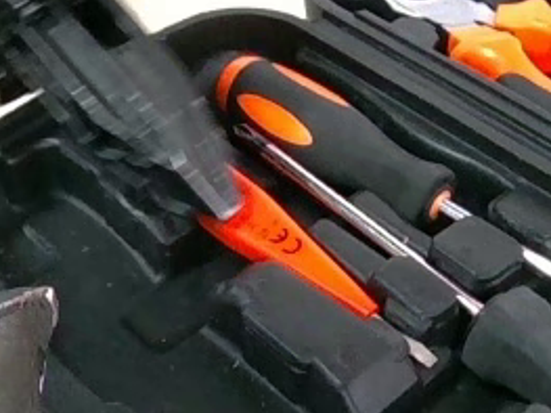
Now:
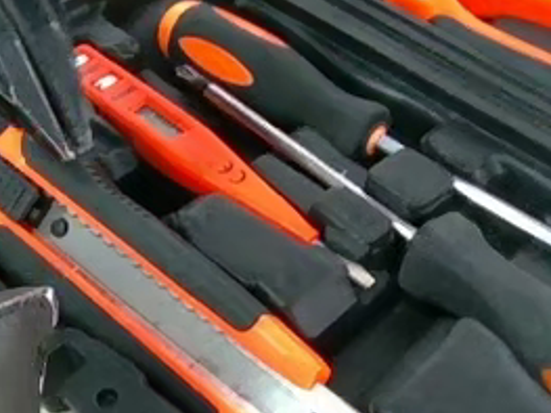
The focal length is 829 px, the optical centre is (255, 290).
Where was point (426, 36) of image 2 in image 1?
[494, 96]
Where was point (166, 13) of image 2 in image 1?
[225, 69]
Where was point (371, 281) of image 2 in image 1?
[433, 360]
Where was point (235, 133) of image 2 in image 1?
[292, 196]
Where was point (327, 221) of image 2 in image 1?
[388, 293]
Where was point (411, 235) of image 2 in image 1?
[477, 310]
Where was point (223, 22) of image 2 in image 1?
[283, 79]
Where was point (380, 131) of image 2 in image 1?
[444, 195]
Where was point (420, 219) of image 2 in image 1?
[486, 292]
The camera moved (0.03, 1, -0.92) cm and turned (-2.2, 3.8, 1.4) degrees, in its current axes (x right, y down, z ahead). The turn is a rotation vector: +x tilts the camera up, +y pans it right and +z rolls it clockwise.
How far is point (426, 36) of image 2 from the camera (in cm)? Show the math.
Match in image 1: (494, 96)
Lens distortion: small
Without the rotation = (494, 96) rotated by (2.2, -3.8, -1.4) degrees = (432, 61)
Disparity in y = 61 - 36 = 25 px
Pixels from centre = 61 - 290 = -229 px
Depth = (focal length × move down - pixels from centre × move ahead) / disparity = (829 × 1 - (-229) × (-0.92)) / 25 = (829 - 210.68) / 25 = 618.32 / 25 = 24.7 cm
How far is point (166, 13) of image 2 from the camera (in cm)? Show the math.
Match in image 1: (225, 69)
Lens distortion: small
Without the rotation = (225, 69) rotated by (2.2, -3.8, -1.4) degrees = (163, 35)
Disparity in y = 35 - 13 = 22 px
Pixels from centre = 35 - 290 = -255 px
Depth = (focal length × move down - pixels from centre × move ahead) / disparity = (829 × 1 - (-255) × (-0.92)) / 22 = (829 - 234.6) / 22 = 594.4 / 22 = 27.0 cm
